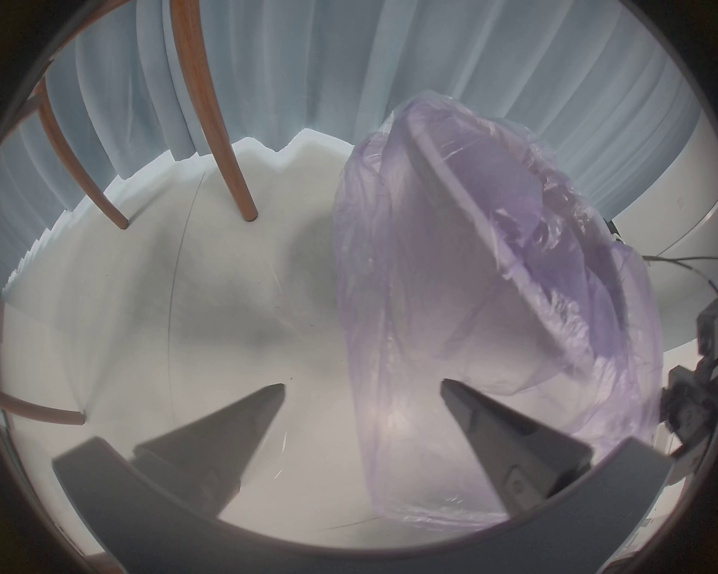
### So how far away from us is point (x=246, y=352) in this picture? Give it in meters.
approx. 0.238 m

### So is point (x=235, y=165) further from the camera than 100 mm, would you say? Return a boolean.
true

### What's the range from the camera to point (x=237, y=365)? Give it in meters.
approx. 0.228 m

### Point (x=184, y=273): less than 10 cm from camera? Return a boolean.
false

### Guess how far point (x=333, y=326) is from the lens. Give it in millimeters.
approx. 274 mm

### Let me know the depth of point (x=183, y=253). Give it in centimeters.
approx. 26.9 cm

